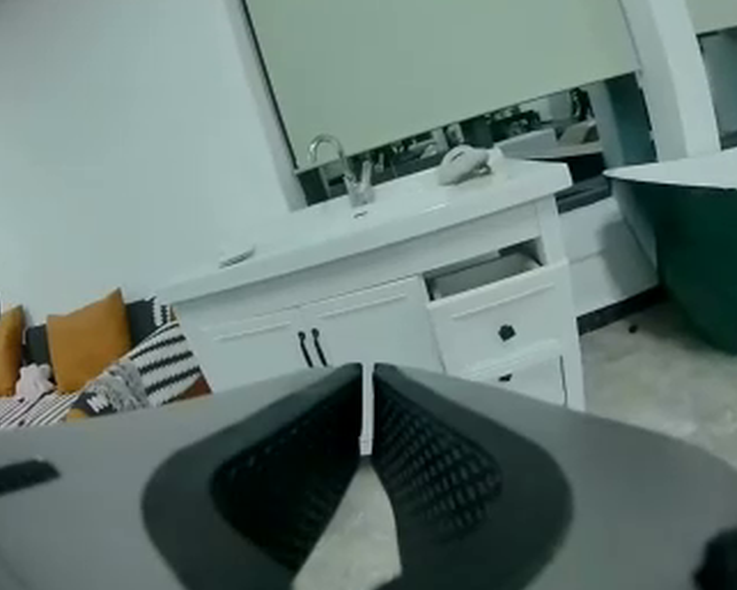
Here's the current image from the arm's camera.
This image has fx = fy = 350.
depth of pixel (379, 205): 1074 mm
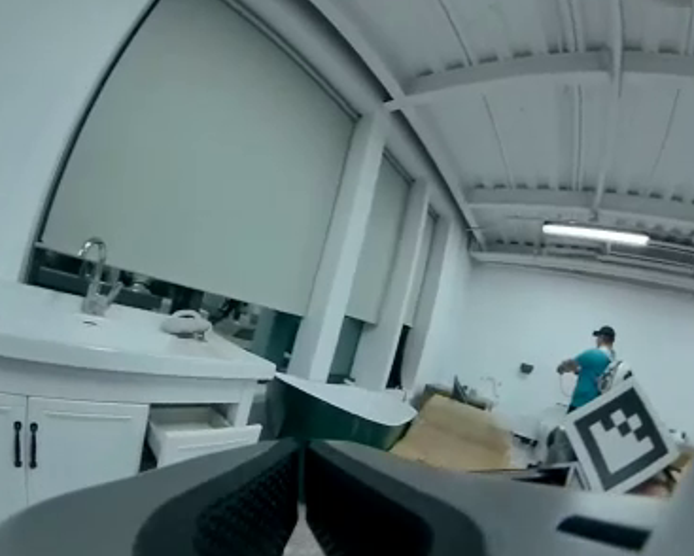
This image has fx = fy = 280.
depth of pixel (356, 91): 1973 mm
